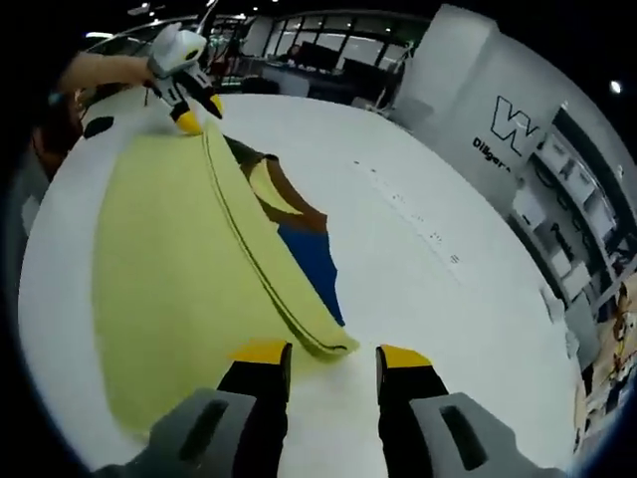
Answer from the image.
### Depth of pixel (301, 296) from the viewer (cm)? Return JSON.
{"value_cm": 15.0}

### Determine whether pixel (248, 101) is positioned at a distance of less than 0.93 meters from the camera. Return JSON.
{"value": true}

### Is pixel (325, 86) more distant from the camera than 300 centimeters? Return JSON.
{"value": false}

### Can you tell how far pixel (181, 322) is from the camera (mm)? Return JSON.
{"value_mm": 106}

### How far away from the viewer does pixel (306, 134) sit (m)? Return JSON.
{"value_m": 0.363}

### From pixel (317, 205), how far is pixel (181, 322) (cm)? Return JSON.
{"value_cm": 17.9}

